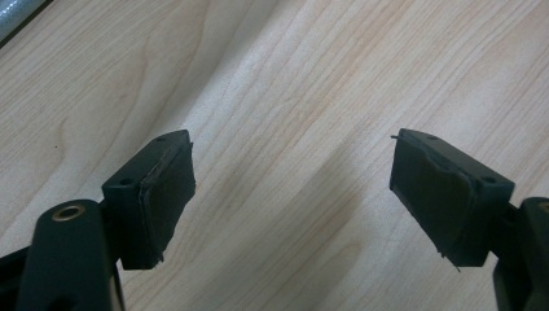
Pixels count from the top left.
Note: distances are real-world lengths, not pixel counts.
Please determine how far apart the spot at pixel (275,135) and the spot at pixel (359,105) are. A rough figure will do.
about 0.04 m
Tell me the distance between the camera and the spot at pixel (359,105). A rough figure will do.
about 0.13 m
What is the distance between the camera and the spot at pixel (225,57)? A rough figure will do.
about 0.13 m
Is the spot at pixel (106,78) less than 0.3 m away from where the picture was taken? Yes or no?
yes
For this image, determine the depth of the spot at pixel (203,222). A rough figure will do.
about 0.12 m
